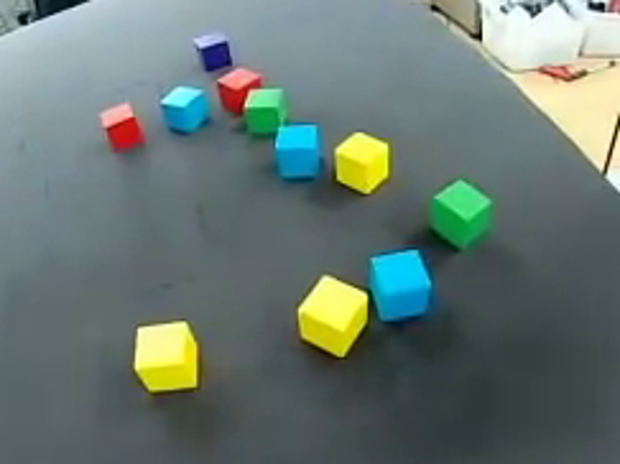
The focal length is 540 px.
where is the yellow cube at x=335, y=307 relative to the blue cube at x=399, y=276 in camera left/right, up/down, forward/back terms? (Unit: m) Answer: Left: 0.040 metres / down: 0.018 metres / back: 0.005 metres.
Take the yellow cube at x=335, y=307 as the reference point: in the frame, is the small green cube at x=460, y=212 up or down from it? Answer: Up.
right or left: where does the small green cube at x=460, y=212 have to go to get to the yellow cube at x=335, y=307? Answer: Left.
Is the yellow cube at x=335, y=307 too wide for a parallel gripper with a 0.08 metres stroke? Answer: No.
